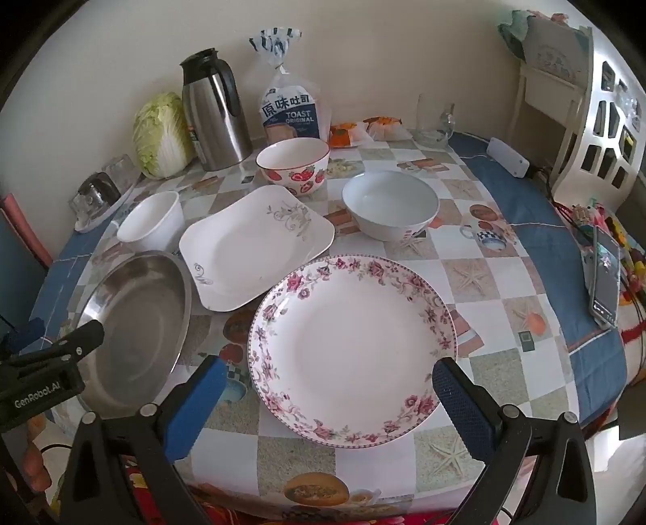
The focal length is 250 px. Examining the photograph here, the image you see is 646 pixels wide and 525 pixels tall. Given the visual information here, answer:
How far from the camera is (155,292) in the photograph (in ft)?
0.914

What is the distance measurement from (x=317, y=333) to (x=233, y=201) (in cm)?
27.5

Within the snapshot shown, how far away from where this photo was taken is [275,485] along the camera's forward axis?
152mm

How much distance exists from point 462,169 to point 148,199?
1.872ft

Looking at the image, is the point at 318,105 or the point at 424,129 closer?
the point at 318,105

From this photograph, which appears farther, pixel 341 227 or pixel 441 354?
pixel 341 227

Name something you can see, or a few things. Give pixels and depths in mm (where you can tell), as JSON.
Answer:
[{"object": "strawberry bowl", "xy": [292, 165]}, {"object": "pale blue bowl", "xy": [389, 204], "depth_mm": 300}, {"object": "floral plate", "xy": [351, 343], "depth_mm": 223}, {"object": "round table", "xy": [537, 226], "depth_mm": 299}]

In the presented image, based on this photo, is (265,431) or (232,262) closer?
(265,431)

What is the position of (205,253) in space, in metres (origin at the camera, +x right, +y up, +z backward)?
(-0.158, 0.041, -0.292)

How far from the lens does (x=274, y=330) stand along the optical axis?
225mm

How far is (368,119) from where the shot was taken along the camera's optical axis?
1.576 ft

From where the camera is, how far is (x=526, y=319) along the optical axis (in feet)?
0.712

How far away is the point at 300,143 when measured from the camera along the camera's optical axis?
1.202 feet

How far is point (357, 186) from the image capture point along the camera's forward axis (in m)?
0.293

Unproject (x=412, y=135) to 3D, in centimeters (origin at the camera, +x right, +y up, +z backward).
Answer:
(18.8, 32.7, -45.1)

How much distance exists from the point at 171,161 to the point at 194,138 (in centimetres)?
8.6

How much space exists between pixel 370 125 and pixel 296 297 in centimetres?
43.7

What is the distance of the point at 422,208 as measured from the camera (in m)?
0.274
